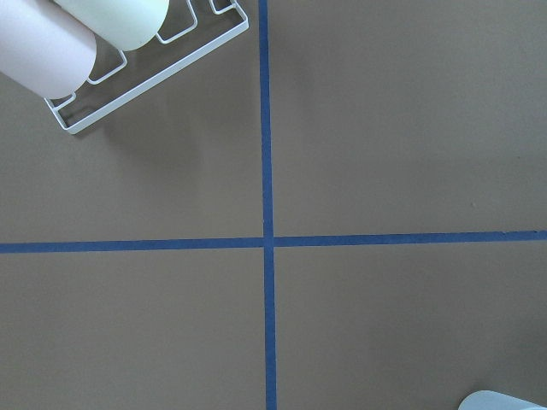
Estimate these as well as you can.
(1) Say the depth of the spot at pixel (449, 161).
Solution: Roughly 39.7 centimeters.
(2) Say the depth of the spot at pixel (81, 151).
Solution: Roughly 40.4 centimeters.
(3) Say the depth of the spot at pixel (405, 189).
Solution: Roughly 39.4 centimeters.
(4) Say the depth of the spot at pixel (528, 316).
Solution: Roughly 37.7 centimeters.
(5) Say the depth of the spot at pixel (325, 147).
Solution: Roughly 40.1 centimeters.
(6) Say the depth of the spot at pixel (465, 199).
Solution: Roughly 39.2 centimeters.
